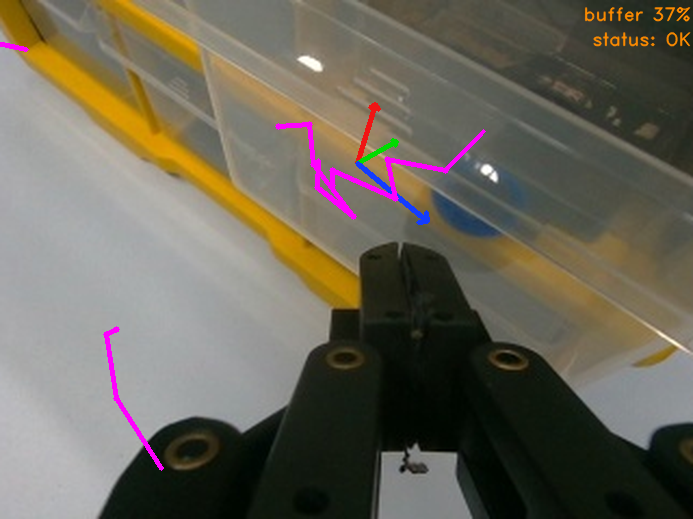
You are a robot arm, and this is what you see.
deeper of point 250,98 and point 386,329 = point 250,98
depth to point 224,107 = 190 millimeters
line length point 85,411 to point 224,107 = 162 millimeters
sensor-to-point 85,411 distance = 231 millimeters
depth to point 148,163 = 304 millimeters
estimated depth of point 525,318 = 157 millimeters
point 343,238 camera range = 196 millimeters
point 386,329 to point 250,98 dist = 128 millimeters
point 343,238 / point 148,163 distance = 175 millimeters
